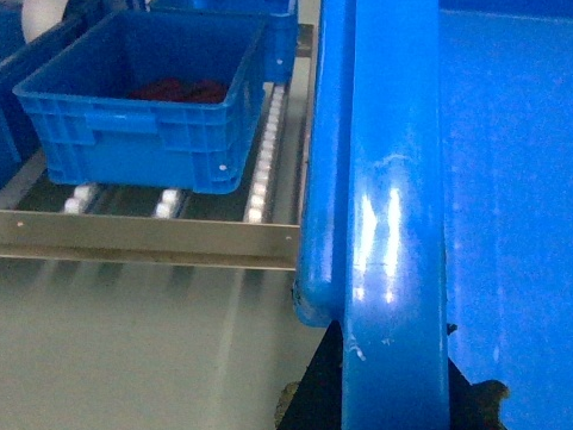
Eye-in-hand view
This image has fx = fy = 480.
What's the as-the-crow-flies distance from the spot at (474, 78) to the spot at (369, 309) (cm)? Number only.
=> 23.6
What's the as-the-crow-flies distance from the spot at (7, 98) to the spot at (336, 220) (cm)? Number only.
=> 89.1
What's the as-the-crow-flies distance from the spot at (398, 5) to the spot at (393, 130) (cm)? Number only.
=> 2.4
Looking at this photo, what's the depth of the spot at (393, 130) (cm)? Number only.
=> 8.1
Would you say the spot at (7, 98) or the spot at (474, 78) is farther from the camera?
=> spot at (7, 98)
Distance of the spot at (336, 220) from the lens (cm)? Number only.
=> 8.2
